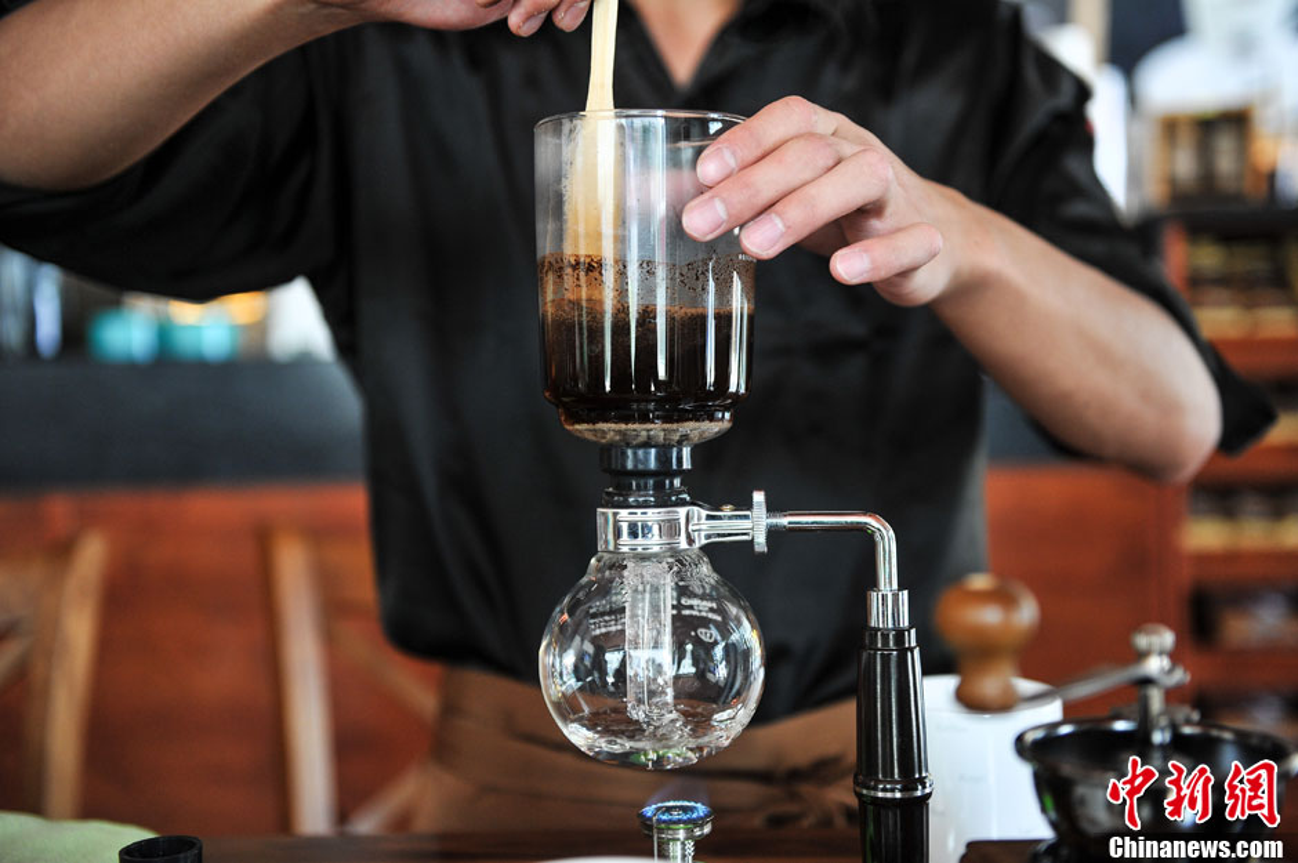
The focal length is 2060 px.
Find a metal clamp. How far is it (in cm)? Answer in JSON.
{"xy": [753, 529], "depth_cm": 88.4}
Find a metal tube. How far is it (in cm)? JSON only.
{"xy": [848, 524], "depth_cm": 87.8}
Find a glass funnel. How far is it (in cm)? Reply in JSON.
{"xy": [638, 279], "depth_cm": 84.3}
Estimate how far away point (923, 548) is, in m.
1.283
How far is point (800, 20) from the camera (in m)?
1.263
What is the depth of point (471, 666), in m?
1.263
